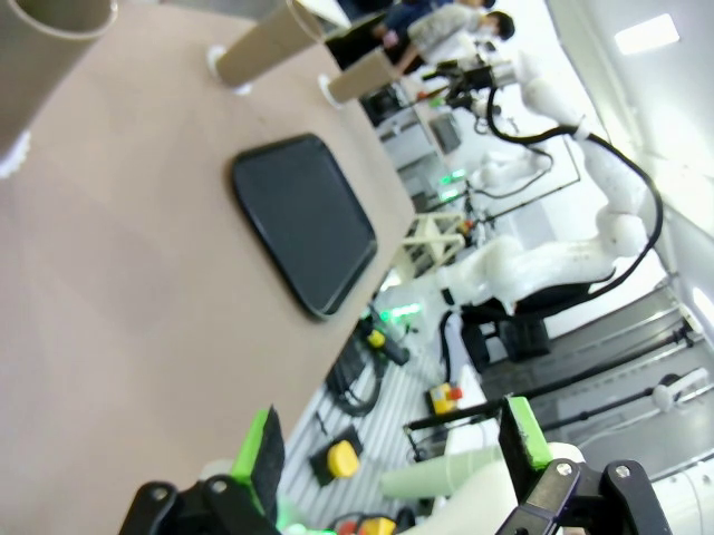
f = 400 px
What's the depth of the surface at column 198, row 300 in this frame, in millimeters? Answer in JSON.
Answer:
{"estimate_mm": 393}
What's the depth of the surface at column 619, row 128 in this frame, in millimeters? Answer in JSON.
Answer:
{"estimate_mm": 3487}
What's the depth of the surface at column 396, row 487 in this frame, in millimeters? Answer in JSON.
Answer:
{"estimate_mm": 781}
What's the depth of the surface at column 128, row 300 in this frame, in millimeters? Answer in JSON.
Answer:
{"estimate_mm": 321}
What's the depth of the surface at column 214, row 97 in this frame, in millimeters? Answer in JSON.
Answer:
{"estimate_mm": 532}
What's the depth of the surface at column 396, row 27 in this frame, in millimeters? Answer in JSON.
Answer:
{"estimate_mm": 2261}
